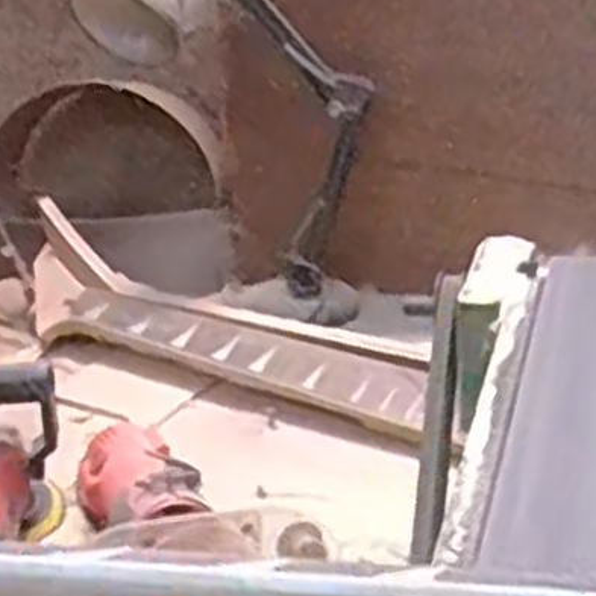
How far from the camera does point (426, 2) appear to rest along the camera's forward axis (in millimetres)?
1166

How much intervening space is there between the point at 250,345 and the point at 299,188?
0.848 ft

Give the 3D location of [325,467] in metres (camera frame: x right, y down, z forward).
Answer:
(0.024, 0.147, 0.990)

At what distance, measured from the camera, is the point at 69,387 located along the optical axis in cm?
120.1

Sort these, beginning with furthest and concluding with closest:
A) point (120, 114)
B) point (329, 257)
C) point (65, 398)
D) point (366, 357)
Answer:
point (120, 114), point (329, 257), point (65, 398), point (366, 357)

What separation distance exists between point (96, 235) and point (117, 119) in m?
0.154

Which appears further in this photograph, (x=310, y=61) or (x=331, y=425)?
(x=310, y=61)

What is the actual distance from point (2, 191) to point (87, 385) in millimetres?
433

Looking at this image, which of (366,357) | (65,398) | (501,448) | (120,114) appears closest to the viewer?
(501,448)

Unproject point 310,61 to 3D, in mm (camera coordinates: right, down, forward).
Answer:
(13, -252, 1227)

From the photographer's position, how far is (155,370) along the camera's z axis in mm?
1169

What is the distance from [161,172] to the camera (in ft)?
4.749

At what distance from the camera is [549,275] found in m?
0.636

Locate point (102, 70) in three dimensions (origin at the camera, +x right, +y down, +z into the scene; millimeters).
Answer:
(-263, -306, 1545)

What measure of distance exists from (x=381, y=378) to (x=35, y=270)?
507 millimetres

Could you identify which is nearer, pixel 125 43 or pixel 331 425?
pixel 331 425

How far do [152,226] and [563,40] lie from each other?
1.848ft

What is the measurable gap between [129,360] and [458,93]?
443mm

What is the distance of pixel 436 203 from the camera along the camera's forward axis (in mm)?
1268

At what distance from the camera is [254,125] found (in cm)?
133.8

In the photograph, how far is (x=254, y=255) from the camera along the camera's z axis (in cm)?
136.2

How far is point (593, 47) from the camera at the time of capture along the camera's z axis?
45.69 inches

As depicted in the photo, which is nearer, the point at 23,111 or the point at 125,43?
the point at 125,43
